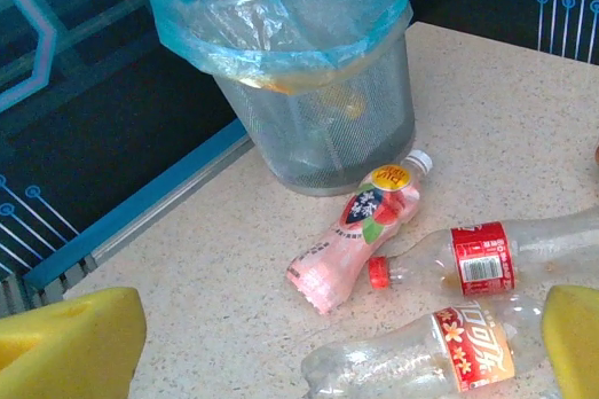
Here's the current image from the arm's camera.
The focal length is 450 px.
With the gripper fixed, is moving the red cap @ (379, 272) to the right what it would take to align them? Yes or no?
No.
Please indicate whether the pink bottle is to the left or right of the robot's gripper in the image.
Right.
